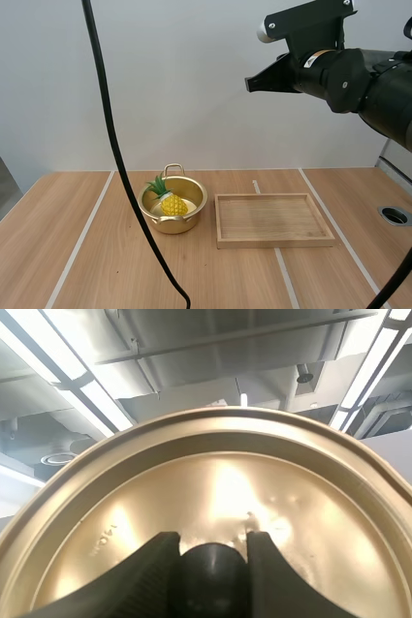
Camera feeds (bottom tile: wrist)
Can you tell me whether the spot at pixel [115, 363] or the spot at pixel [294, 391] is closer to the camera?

the spot at pixel [115, 363]

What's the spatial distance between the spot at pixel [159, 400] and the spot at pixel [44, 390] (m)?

~1.00 m

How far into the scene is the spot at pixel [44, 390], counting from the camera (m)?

~2.57 m

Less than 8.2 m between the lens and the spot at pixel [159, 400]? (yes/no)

yes

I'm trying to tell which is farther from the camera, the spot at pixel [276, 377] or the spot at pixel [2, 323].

the spot at pixel [276, 377]

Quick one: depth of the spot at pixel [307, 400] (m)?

~4.06 m

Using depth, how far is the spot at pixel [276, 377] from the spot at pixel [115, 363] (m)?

~1.70 m

